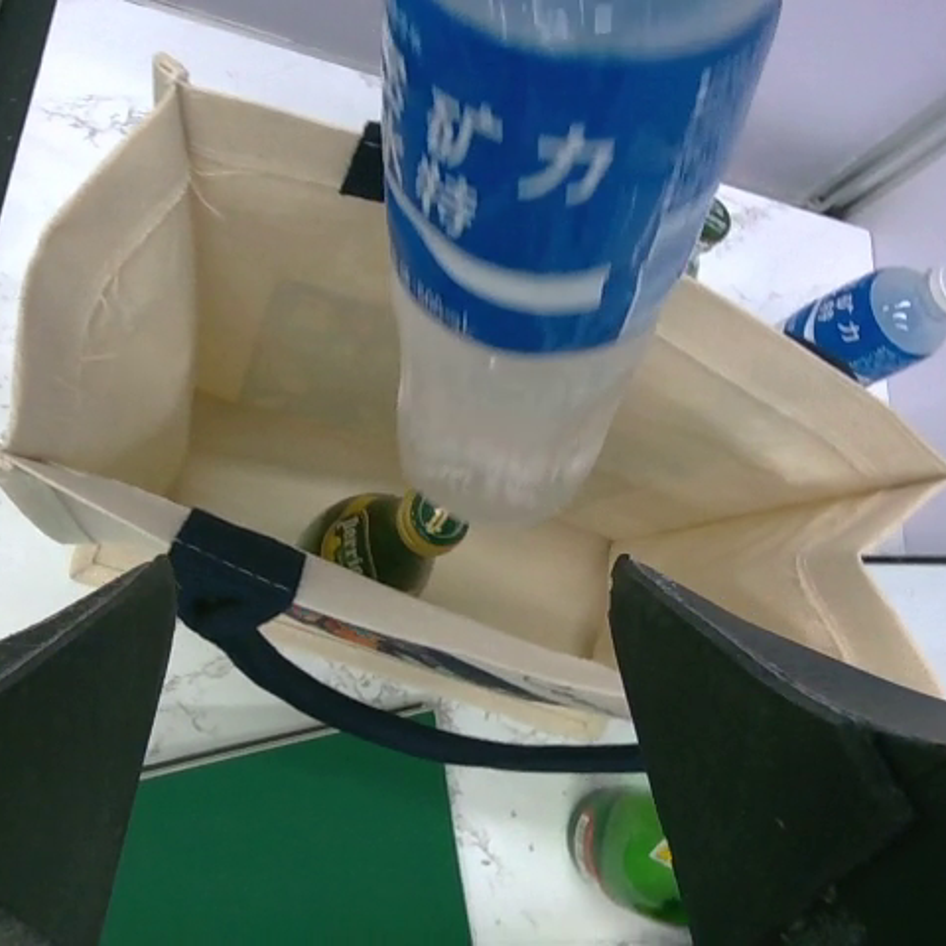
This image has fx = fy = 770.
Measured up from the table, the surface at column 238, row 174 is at 23 cm.
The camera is 47 cm above the table.
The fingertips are 32 cm off the table.
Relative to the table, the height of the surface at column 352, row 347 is 12 cm.
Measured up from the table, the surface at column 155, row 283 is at 21 cm.
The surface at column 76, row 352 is 23 cm above the table.
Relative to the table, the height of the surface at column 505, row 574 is 0 cm.
